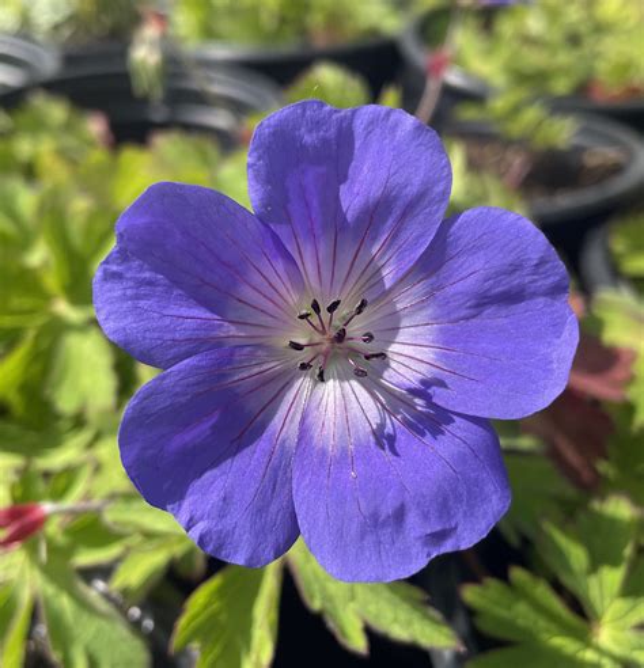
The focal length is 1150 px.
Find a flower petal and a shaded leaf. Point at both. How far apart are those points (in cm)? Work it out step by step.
Flower petal: at (219, 450), depth ~ 12.8 cm
Shaded leaf: at (368, 607), depth ~ 14.2 cm
Offset across the image ~ 2.7 cm
Depth offset = 14.2 - 12.8 = 1.4 cm
Total distance = sqrt(offset across the image**2 + depth offset**2) = sqrt(2.7**2 + 1.4**2) = 3.0 cm
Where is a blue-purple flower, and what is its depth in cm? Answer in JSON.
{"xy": [330, 346], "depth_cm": 13.6}
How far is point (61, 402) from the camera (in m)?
0.167
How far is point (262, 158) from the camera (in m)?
0.124
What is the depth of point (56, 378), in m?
0.168
